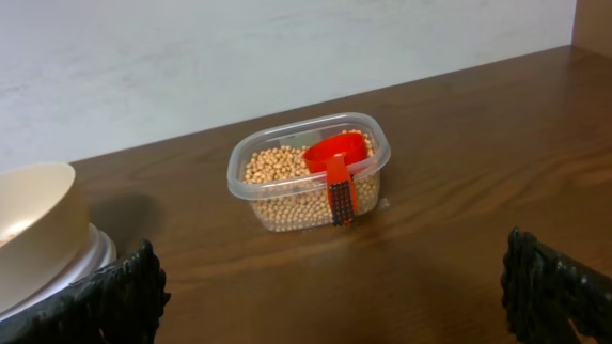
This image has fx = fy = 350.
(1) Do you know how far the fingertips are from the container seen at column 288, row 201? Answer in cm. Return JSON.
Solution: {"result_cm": 23.2}
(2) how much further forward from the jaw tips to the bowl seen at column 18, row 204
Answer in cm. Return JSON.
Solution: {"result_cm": 23.0}
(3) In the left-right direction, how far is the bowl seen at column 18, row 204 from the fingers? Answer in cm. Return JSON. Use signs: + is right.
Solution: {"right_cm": -32.3}
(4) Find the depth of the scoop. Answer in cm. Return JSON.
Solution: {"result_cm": 32.0}
